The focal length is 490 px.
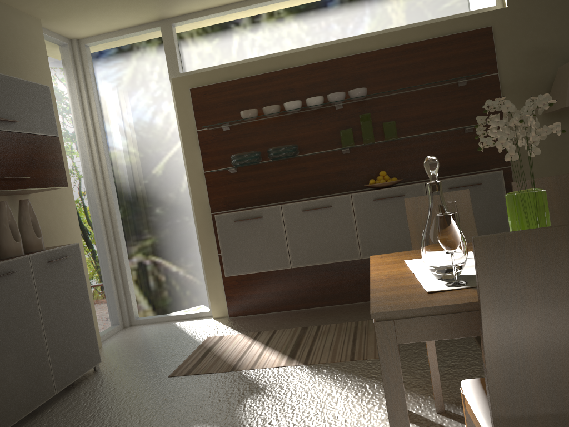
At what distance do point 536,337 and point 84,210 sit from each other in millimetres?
4444

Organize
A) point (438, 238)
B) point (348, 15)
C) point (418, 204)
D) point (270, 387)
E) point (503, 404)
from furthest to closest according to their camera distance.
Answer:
point (348, 15) > point (270, 387) > point (418, 204) > point (438, 238) > point (503, 404)

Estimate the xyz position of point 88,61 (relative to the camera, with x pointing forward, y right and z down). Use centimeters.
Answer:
(504, -200, -155)

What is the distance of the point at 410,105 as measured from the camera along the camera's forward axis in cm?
439

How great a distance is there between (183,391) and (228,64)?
3047 millimetres

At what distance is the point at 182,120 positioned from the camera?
4796mm

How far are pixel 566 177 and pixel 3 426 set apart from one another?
347cm

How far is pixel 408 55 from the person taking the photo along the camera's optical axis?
4351 mm

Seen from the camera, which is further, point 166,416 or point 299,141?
point 299,141

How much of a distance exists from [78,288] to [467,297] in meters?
3.15

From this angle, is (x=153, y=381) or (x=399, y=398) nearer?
(x=399, y=398)

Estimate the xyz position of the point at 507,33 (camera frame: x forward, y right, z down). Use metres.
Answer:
(4.24, 1.91, -1.55)

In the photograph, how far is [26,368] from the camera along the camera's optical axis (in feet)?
10.2

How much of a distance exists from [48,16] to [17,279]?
2.48 metres

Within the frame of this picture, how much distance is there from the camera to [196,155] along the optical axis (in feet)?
15.8

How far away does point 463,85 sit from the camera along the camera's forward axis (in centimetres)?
430

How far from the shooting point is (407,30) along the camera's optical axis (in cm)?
438

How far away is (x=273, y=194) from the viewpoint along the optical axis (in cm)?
467

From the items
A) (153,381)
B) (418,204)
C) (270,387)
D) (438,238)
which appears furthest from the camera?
(153,381)

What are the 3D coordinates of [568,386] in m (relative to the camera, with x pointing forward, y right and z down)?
(1.19, 0.69, 0.42)

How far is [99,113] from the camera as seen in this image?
5.07m

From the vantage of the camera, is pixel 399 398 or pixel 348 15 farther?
pixel 348 15

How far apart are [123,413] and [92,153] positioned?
293cm
